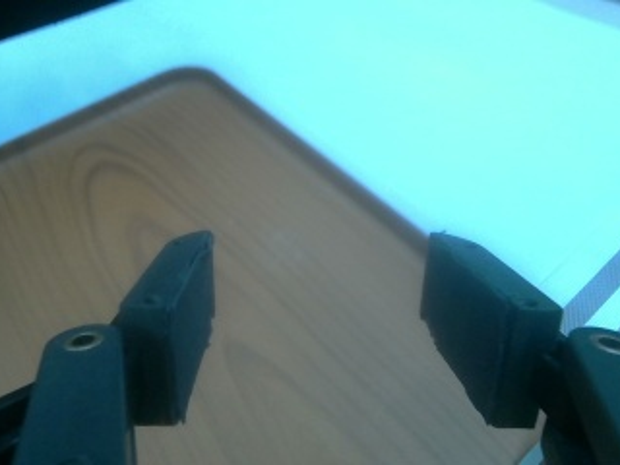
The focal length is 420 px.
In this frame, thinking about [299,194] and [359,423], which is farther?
[299,194]

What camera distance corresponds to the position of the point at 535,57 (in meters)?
0.366

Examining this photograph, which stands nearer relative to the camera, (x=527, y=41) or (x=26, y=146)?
(x=26, y=146)

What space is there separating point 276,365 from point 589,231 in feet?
0.649

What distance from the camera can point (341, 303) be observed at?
0.223 metres

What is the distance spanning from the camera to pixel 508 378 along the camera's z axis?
75 mm

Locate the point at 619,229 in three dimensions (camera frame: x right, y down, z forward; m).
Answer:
(0.179, -0.002, 0.256)

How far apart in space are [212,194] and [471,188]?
0.551ft

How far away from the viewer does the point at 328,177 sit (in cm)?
27.6

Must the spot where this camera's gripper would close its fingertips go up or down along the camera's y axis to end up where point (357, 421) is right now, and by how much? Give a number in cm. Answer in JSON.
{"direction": "down", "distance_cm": 7.8}

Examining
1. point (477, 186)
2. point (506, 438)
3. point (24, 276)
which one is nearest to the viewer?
point (506, 438)

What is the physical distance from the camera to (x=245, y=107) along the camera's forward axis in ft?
1.050

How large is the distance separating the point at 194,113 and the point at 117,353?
0.944 feet

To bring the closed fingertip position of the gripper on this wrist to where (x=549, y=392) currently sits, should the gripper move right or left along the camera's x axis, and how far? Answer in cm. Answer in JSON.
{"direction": "right", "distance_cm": 3.8}

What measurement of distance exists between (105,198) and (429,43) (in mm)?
305

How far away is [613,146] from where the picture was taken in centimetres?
29.9

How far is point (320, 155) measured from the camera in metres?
0.282

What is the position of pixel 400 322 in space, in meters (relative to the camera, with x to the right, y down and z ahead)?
(0.045, 0.046, 0.217)

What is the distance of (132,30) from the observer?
41.1cm

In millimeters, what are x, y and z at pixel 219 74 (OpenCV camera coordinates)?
(-79, -139, 364)

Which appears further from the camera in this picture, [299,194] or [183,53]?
[183,53]

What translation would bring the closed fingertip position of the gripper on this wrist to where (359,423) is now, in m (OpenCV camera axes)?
(0.021, 0.078, 0.075)

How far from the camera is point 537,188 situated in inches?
10.93

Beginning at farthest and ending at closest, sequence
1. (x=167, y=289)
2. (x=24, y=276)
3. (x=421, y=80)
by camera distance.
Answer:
(x=421, y=80)
(x=24, y=276)
(x=167, y=289)

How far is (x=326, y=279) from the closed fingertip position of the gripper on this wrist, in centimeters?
12.1

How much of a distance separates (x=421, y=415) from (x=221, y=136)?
0.724ft

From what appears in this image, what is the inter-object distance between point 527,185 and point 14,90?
42.0 cm
